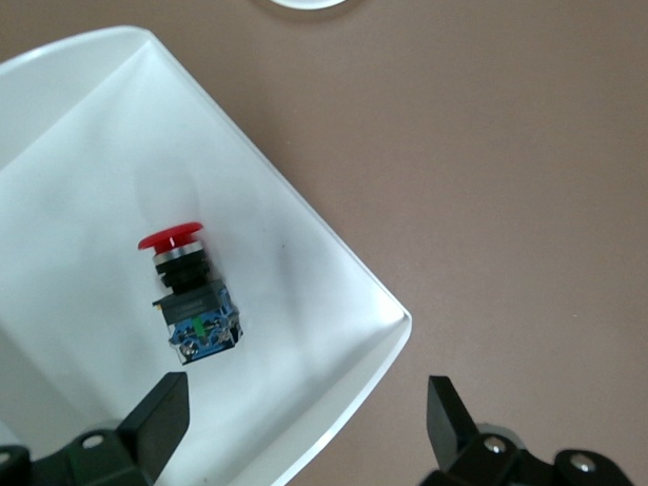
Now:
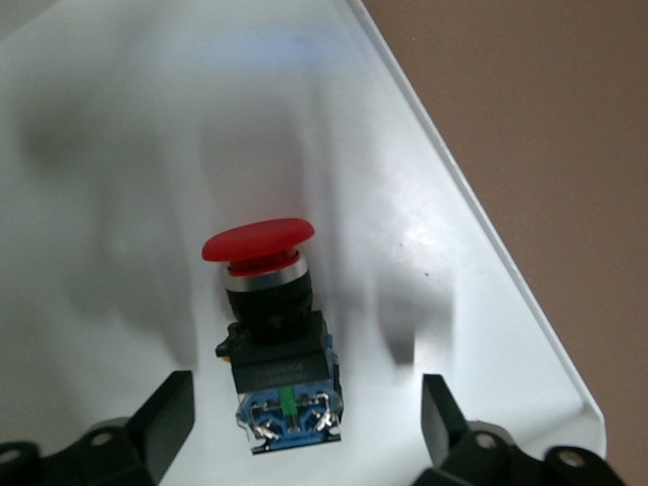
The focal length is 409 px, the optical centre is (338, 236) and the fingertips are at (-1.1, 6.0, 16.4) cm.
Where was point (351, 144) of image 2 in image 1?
[223, 177]
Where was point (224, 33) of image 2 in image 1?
[141, 129]
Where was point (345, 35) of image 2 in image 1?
[209, 119]
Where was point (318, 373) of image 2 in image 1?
[212, 305]
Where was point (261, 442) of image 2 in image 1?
[186, 358]
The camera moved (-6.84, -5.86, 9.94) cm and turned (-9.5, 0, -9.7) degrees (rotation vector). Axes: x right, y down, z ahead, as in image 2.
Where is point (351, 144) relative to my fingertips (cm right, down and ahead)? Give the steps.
Same point in image 1: (223, 177)
Lens distortion: small
With the camera's turn undone = (223, 177) rotated by (9.5, 0, 9.7) degrees = (236, 86)
Shift in x = 236 - 351 = -115 px
Pixels from centre = 236 - 338 = -102 px
Depth = (focal length · move right - pixels from centre · move ahead) / shift = (409 · (-6.84) - (-102) · 9.94) / (-115) = (-2797.56 - (-1013.88)) / (-115) = -1783.68 / (-115) = 15.5 cm
Right of the camera = (x - centre x) · depth / focal length = (351 - 338) · 15.5 / 409 = 0.5 cm
Down from the camera = (y - centre y) · depth / focal length = (144 - 236) · 15.5 / 409 = -3.5 cm
From the fingertips = (right, down, depth) - fingertips = (0.5, -3.5, 15.5) - (-1.1, 6.0, 16.4) = (1.6, -9.5, -0.9) cm
Between the fingers? no
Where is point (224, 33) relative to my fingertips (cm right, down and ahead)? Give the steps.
Same point in image 1: (141, 129)
Lens distortion: small
With the camera's turn undone = (141, 129) rotated by (9.5, 0, 9.7) degrees = (156, 18)
Shift in x = 156 - 224 = -68 px
Pixels from centre = 156 - 338 = -182 px
Depth = (focal length · move right - pixels from centre · move ahead) / shift = (409 · (-6.84) - (-182) · 9.94) / (-68) = (-2797.56 - (-1809.08)) / (-68) = -988.48 / (-68) = 14.5 cm
Right of the camera = (x - centre x) · depth / focal length = (224 - 338) · 14.5 / 409 = -4.0 cm
Down from the camera = (y - centre y) · depth / focal length = (33 - 236) · 14.5 / 409 = -7.2 cm
From the fingertips = (right, down, depth) - fingertips = (-4.0, -7.2, 14.5) - (-1.1, 6.0, 16.4) = (-2.9, -13.2, -1.9) cm
Between the fingers? no
